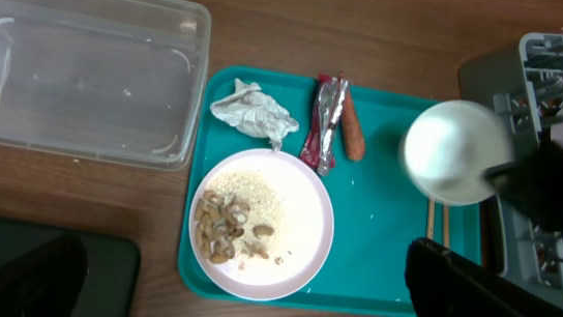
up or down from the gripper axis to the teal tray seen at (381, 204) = down
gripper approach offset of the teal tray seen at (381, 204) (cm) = 31
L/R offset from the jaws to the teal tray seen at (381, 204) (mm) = 189 to the right
